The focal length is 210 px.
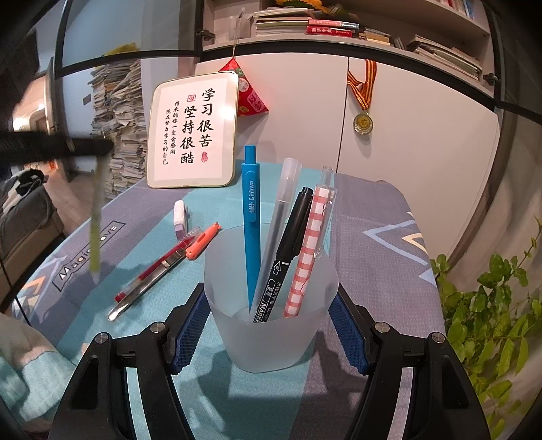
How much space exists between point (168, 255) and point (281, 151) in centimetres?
52.4

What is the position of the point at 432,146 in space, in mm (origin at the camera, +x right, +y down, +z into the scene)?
(472, -247, 430)

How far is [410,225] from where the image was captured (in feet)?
0.955

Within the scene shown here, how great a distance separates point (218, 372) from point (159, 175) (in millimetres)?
372

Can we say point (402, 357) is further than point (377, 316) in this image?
No

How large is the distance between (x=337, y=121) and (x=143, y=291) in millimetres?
601

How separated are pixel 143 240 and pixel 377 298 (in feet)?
1.002

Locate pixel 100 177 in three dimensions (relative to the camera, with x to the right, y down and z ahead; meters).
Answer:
(-0.129, -0.041, 0.117)

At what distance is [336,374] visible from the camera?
0.132 m

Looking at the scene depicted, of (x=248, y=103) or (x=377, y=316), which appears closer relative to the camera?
(x=377, y=316)

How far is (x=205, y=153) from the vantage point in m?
0.359

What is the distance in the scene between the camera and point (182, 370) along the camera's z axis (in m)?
0.132

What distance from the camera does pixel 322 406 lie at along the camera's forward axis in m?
0.111

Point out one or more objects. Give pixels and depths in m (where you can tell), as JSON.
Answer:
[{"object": "frosted plastic cup", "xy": [271, 345], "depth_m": 0.099}, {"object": "green pen", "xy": [96, 216], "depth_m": 0.124}, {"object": "red pen", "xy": [156, 267], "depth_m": 0.214}, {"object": "framed calligraphy board", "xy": [192, 135], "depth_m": 0.350}, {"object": "leafy plant", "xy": [491, 304]}, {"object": "white-and-purple marker", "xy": [180, 216], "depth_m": 0.264}]

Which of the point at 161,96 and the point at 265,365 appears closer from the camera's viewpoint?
the point at 265,365

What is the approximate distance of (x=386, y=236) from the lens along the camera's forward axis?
271 mm

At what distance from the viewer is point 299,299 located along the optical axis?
12.4 centimetres

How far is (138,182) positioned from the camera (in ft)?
1.317
